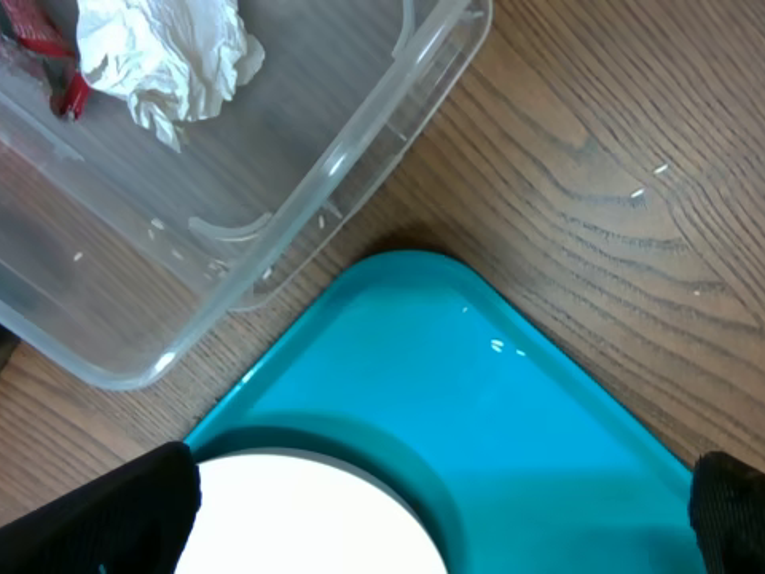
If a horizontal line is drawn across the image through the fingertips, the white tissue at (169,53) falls above it.
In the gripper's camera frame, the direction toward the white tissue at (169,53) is up.
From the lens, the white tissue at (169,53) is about 19 centimeters away.
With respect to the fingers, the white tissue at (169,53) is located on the left.
